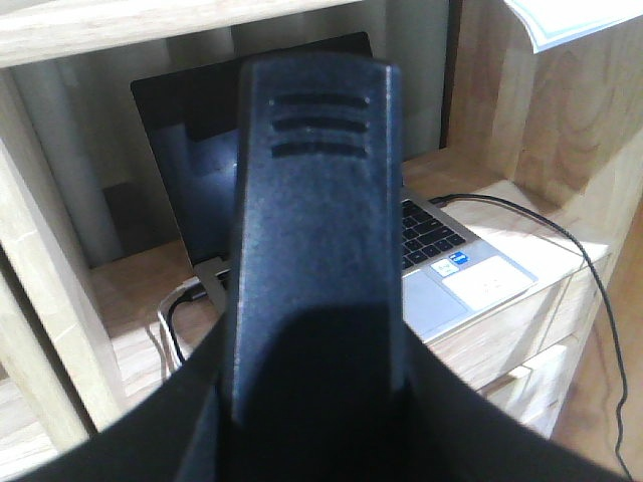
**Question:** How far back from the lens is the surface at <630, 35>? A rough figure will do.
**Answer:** 50 cm

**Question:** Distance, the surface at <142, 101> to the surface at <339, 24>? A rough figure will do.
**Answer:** 31 cm

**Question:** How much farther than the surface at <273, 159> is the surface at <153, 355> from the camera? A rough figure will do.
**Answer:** 41 cm

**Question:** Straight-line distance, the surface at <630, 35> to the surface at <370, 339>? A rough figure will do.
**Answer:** 57 cm

